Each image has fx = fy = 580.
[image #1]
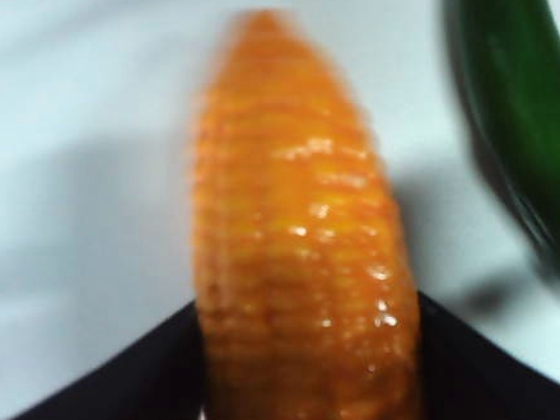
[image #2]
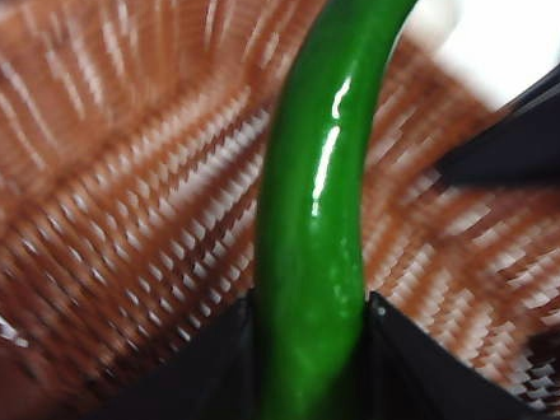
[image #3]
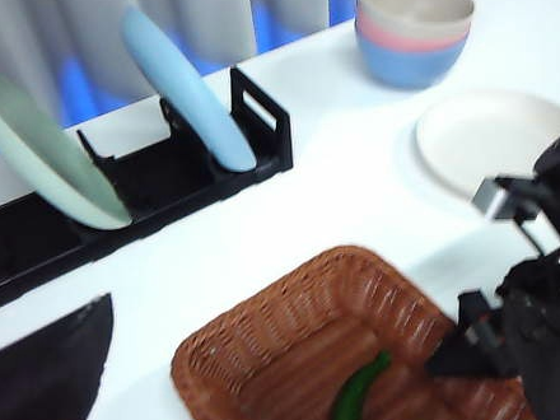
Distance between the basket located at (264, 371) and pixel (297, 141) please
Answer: approx. 12.5 in
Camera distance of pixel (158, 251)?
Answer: approx. 23.5 in
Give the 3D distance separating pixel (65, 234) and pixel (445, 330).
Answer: approx. 14.9 in
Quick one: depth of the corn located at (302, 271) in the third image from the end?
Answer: approx. 3.8 in
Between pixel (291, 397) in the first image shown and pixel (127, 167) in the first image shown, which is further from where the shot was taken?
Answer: pixel (127, 167) in the first image shown
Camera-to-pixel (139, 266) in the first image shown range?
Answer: approx. 5.7 in
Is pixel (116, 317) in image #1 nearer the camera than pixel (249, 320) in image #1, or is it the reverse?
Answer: pixel (249, 320) in image #1
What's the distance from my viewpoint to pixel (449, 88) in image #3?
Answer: approx. 30.6 in
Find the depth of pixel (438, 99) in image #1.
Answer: approx. 5.5 in
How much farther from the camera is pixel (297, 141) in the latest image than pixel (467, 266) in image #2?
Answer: 17.1 in
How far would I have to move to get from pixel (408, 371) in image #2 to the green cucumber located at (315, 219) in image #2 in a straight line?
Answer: approx. 1.4 in
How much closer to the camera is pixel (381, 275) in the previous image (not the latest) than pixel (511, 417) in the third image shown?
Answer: 6.1 in
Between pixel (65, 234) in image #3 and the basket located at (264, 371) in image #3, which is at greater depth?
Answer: pixel (65, 234) in image #3
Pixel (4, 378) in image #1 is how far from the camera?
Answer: approx. 5.8 in
